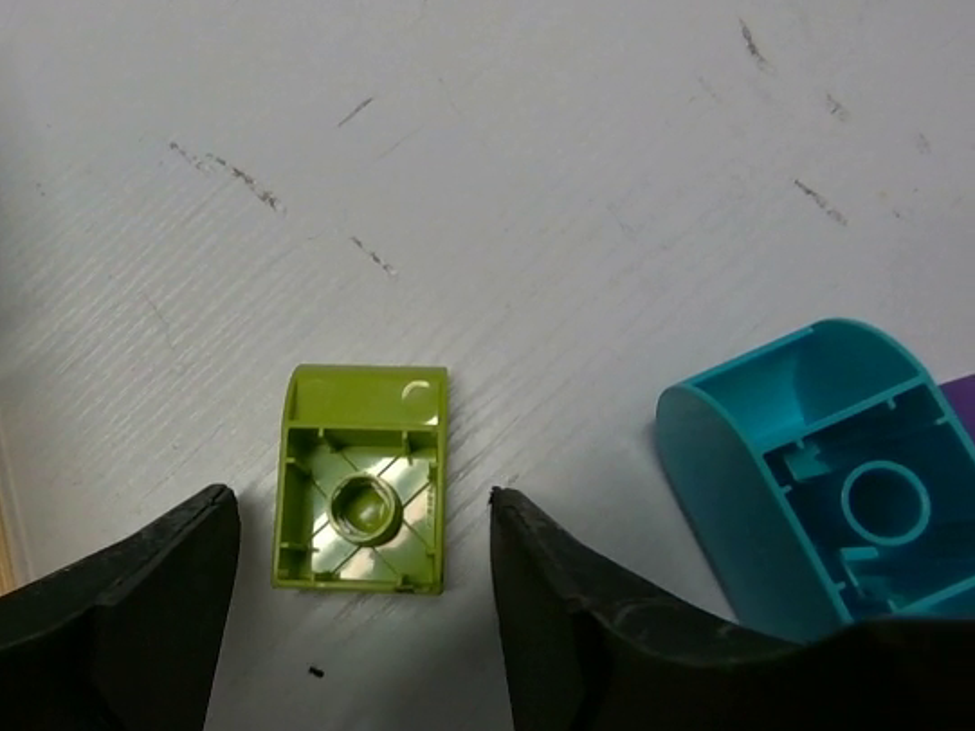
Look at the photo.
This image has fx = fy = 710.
Q: Compute the distance along the gripper's forward axis from the finger tips to the lime green curved plastic brick.
A: 0.5 cm.
